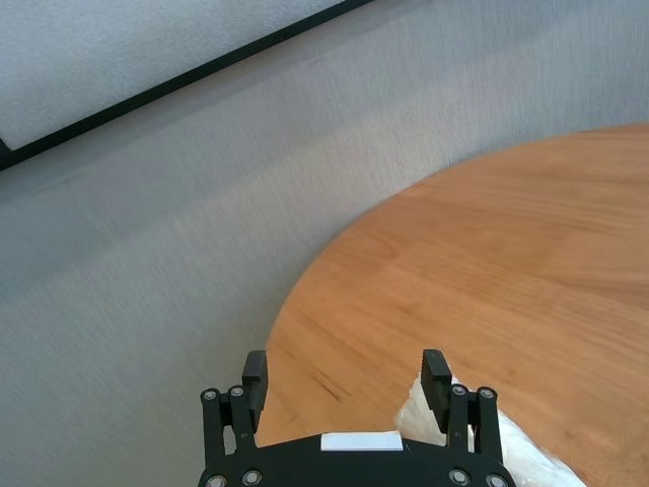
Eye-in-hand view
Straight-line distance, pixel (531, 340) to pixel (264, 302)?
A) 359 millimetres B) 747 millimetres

A)

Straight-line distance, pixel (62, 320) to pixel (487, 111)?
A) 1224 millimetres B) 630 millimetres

B)

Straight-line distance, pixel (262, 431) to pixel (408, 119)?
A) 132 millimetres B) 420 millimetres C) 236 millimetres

B)

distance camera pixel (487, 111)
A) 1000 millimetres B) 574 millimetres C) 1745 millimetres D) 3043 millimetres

B)

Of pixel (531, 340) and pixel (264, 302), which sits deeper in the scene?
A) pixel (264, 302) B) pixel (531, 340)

A)

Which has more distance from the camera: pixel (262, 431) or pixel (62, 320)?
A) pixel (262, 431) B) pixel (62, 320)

B)

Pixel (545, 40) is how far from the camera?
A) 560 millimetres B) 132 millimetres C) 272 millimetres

A)

